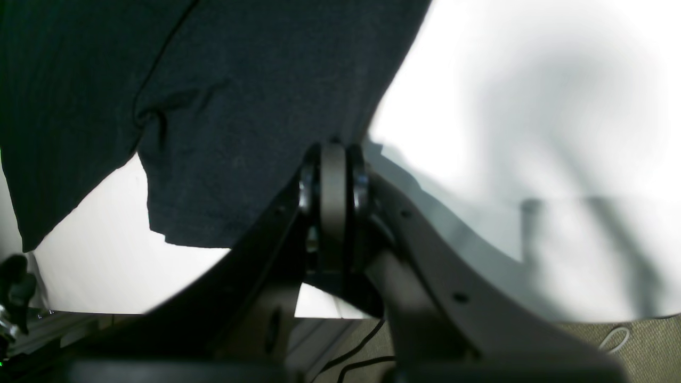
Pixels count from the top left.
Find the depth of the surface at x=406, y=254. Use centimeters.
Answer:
About 7 centimeters.
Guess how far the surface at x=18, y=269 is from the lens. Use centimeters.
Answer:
About 41 centimeters.
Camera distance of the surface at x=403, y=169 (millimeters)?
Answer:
About 148 millimeters.
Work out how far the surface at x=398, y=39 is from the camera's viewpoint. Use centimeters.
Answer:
About 13 centimeters.
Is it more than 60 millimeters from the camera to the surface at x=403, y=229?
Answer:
Yes.
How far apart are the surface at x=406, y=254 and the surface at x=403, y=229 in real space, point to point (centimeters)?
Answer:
About 1 centimeter.
